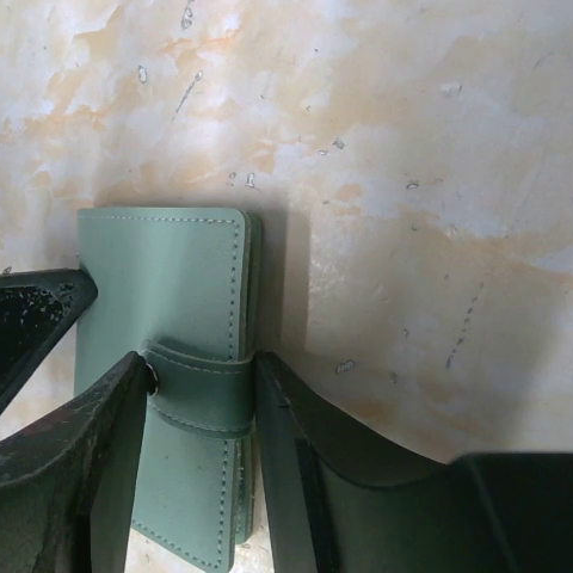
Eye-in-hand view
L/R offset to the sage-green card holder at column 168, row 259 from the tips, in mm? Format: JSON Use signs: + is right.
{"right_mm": -10}
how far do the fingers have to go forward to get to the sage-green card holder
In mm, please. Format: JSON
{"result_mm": 27}
